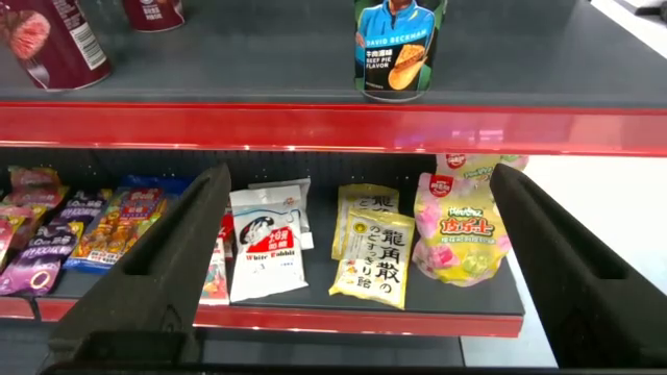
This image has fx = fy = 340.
- Give the depth of the green-black can seen at (395, 47) relative to the camera. Reply in plain English.
- 25.6 centimetres from the camera.
- Does point (270, 286) sit beyond the 30 centimetres mark from the camera?
- yes
- does the camera sit more than 30 centimetres from point (484, 235)
- yes
- How far is it from the green-black can seen at (395, 47) over to point (63, 23)? Reply in plain English.
- 27.2 centimetres or so.
